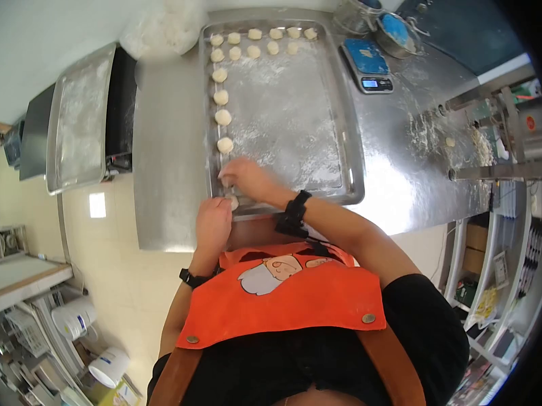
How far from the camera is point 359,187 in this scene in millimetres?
505

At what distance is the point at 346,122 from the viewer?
1.674 ft

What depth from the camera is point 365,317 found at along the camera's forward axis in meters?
0.178

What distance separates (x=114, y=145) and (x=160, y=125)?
9.35 inches

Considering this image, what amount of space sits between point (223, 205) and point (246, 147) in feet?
0.601

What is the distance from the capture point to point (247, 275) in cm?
30.3

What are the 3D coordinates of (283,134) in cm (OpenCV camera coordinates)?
(3.6, -17.4, 51.5)

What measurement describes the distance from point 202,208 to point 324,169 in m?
0.316

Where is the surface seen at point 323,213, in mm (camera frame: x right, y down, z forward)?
(97, 19, 376)

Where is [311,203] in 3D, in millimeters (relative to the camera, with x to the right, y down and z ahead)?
(76, 0, 384)

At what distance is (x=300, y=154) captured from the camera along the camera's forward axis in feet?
1.712

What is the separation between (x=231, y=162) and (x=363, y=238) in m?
0.306

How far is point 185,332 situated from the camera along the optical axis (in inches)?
8.09

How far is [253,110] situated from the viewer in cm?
50.5

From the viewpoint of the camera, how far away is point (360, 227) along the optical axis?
13.26 inches

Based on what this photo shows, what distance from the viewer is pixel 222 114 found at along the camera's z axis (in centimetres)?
48.5

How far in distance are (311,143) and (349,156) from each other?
10.7 centimetres
